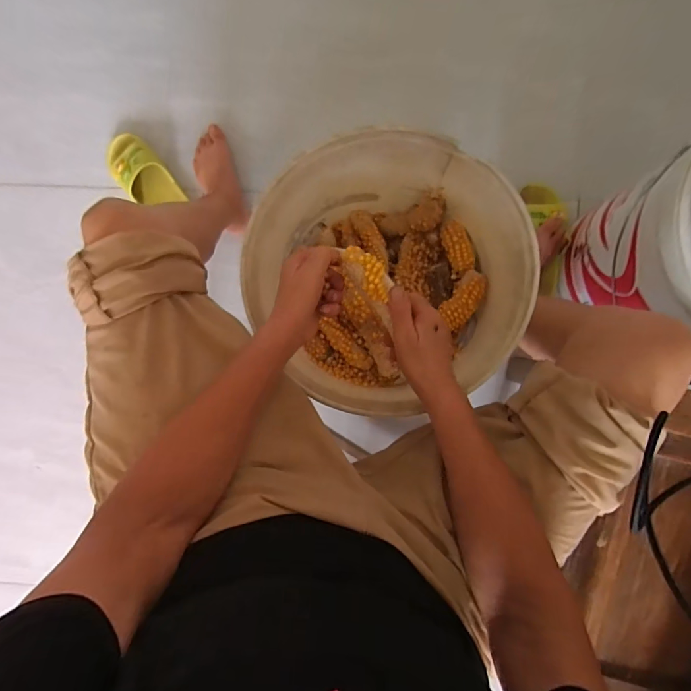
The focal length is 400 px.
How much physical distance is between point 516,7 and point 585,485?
0.744 metres

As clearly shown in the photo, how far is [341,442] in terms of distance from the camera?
0.704 metres

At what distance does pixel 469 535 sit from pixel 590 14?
0.875m

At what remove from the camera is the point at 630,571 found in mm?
427

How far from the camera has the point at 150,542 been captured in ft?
0.914

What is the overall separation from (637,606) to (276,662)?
1.288 ft

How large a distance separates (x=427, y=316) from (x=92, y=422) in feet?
1.071

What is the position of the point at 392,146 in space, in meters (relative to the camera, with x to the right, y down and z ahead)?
(0.053, -0.223, 0.451)

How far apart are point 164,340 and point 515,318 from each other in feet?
1.188

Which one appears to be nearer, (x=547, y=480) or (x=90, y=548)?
(x=90, y=548)

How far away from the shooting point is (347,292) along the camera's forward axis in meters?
0.540

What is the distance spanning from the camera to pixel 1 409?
2.899 ft

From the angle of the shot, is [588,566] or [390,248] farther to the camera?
[390,248]

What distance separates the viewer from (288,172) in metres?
0.433

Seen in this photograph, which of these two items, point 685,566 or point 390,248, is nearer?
point 685,566

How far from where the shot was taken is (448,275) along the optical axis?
0.568 metres

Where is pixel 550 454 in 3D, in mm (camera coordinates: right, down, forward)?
(180, 96, 355)

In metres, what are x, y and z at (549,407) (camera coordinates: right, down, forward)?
(0.186, 0.056, 0.369)

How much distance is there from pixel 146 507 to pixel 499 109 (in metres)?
0.830

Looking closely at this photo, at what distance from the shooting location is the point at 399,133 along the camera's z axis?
1.396 feet

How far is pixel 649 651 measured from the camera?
0.432 m

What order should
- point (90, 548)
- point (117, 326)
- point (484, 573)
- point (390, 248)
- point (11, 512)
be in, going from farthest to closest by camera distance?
point (11, 512) > point (390, 248) > point (117, 326) > point (484, 573) > point (90, 548)

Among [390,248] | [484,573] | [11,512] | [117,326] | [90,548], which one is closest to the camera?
[90,548]
